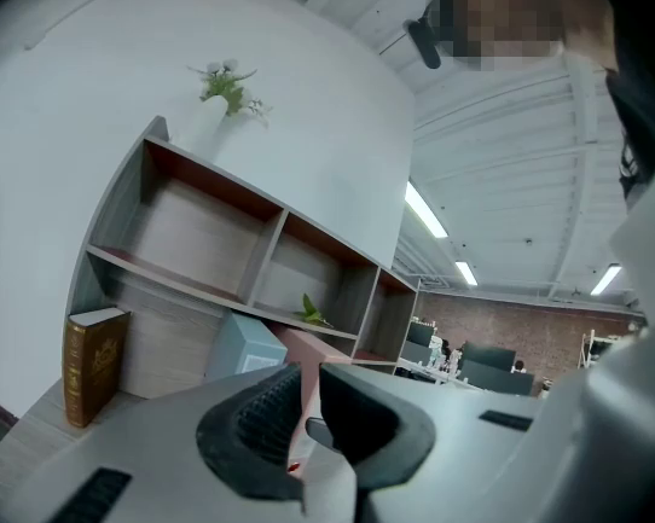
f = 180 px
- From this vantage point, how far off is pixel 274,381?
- 3.1 in.
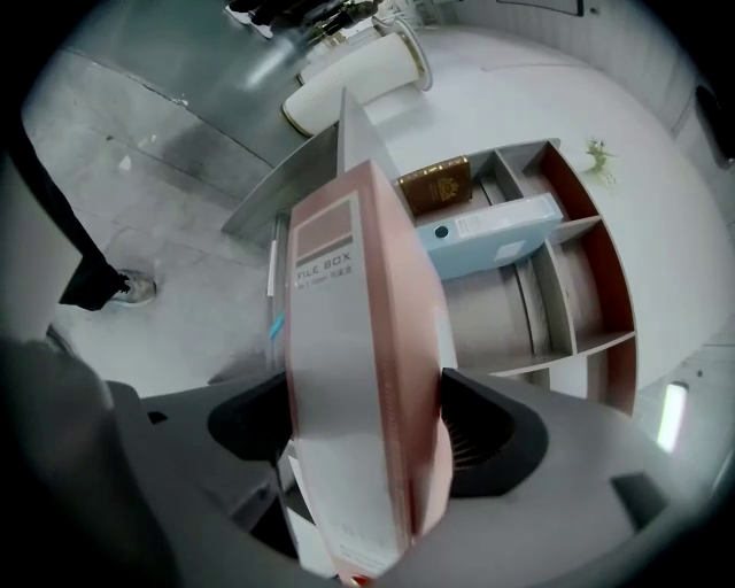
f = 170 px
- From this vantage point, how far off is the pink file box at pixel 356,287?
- 2.5 in.
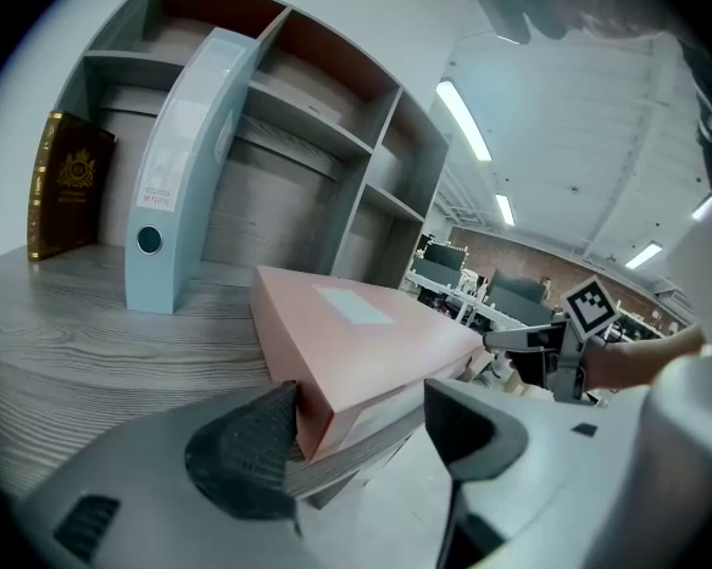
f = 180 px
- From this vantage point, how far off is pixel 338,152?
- 15.5 in.
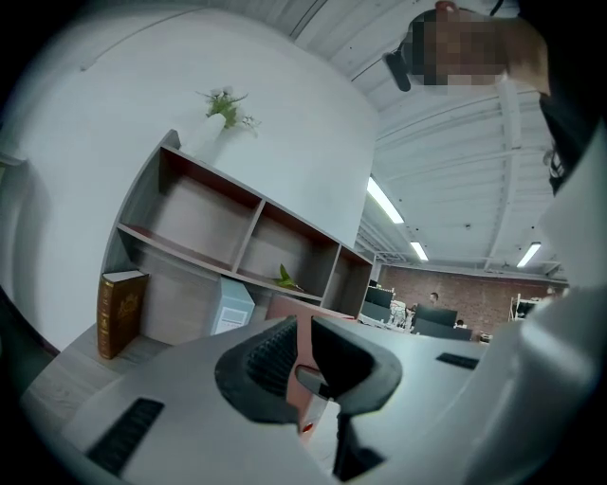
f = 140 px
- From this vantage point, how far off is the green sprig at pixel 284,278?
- 18.8 in.
